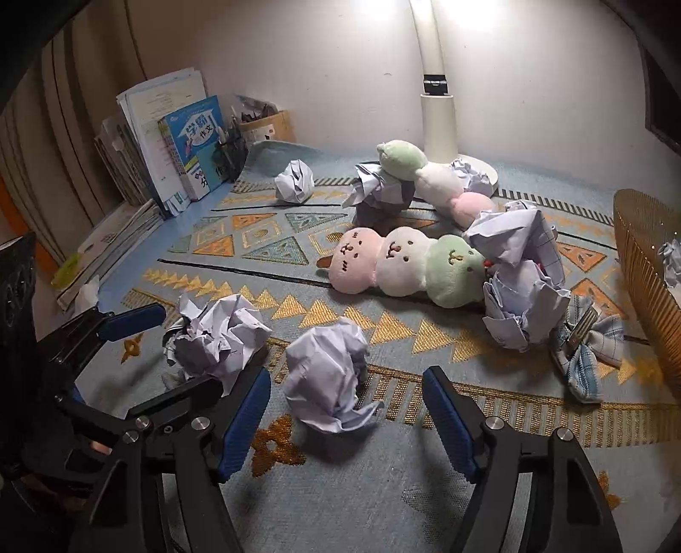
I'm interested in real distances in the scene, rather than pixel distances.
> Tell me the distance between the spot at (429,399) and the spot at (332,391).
I get 4.3 cm.
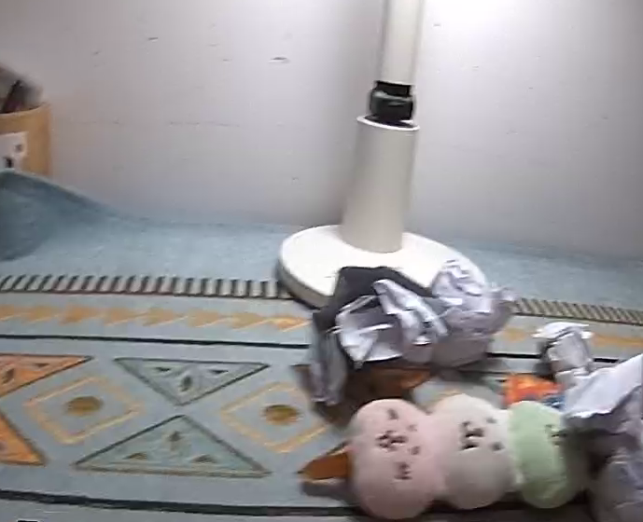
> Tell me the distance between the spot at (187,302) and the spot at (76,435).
I get 13.9 cm.
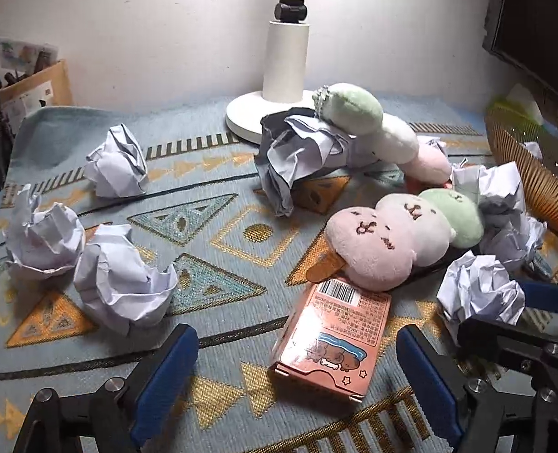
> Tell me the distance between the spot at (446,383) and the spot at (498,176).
I get 13.7 cm.
